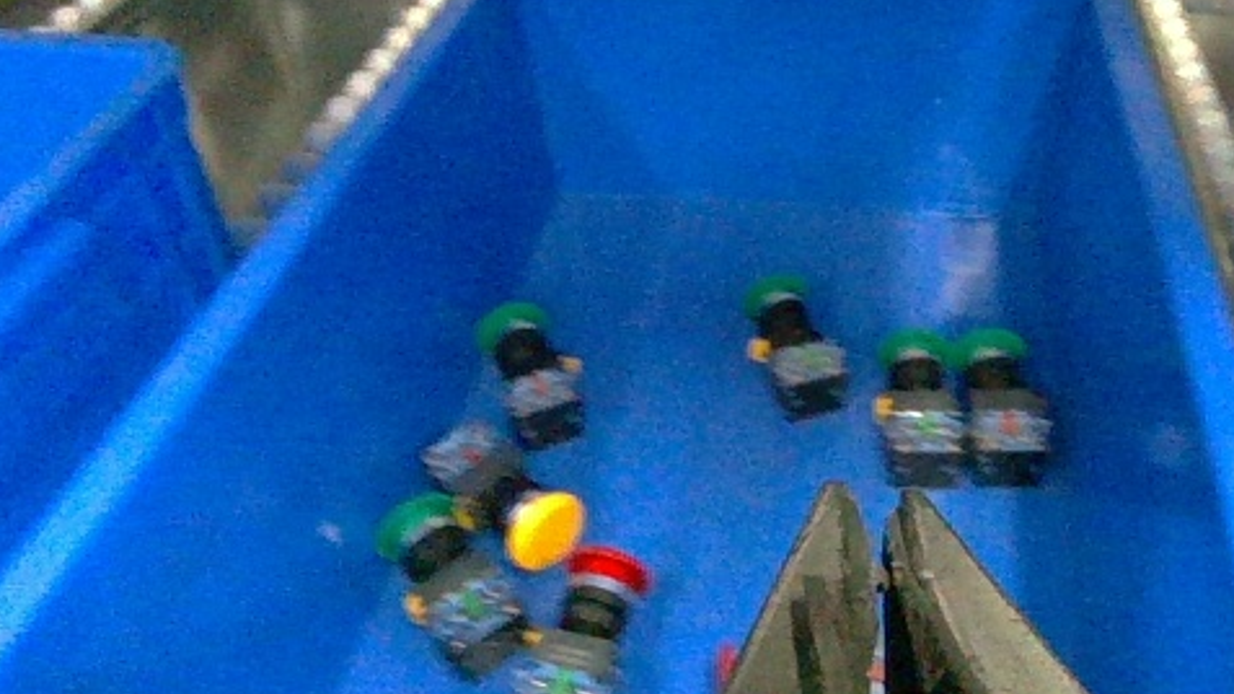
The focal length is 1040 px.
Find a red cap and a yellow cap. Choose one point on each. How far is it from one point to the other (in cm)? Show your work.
Red cap: at (596, 560), depth ~ 43.0 cm
Yellow cap: at (549, 521), depth ~ 45.7 cm
Difference in the image plane ~ 2.7 cm
Depth difference = 45.7 - 43.0 = 2.7 cm
Straight-line distance = sqrt(difference in the image plane**2 + depth difference**2) = sqrt(2.7**2 + 2.7**2) = 3.8 cm
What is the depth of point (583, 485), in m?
0.508
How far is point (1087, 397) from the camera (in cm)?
47.9
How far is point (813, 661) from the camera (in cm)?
7.3
